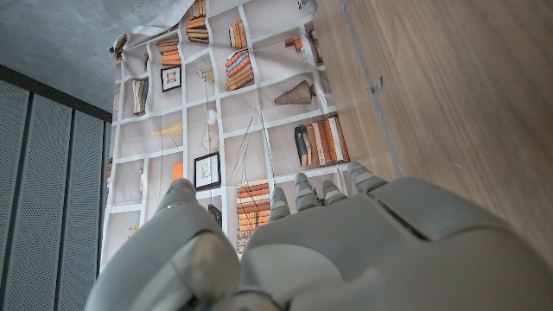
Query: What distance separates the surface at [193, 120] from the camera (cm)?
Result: 71.1 cm
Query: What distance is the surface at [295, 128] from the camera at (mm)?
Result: 608 mm
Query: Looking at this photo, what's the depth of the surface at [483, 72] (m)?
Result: 0.124 m
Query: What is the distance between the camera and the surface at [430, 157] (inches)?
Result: 7.6 in
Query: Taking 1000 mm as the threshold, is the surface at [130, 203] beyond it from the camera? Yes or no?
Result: No
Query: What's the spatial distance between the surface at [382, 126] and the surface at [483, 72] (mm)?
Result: 167 mm
